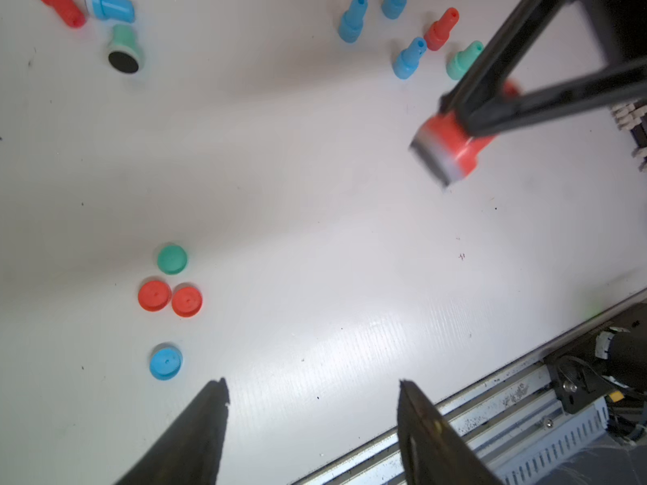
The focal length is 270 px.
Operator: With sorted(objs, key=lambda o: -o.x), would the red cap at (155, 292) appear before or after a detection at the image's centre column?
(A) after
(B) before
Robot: (A) after
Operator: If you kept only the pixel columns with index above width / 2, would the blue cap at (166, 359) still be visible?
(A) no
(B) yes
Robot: (A) no
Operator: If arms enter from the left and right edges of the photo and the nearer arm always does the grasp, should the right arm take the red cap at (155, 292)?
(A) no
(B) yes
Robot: (A) no
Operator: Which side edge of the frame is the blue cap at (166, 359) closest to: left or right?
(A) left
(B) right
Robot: (A) left
